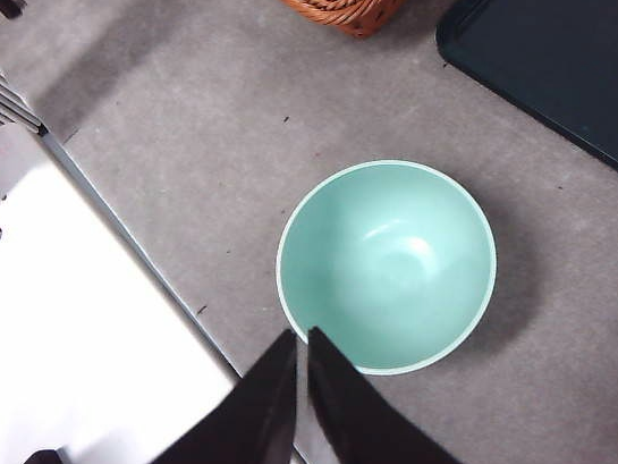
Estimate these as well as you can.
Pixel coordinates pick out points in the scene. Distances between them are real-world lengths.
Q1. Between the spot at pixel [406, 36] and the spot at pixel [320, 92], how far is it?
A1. 7.6 cm

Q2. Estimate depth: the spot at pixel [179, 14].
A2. 46.9 cm

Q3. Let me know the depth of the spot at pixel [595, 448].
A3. 26.9 cm

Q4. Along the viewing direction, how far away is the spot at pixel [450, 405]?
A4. 29.8 cm

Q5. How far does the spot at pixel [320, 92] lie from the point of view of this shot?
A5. 39.3 cm

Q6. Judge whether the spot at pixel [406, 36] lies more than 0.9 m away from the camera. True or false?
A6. false

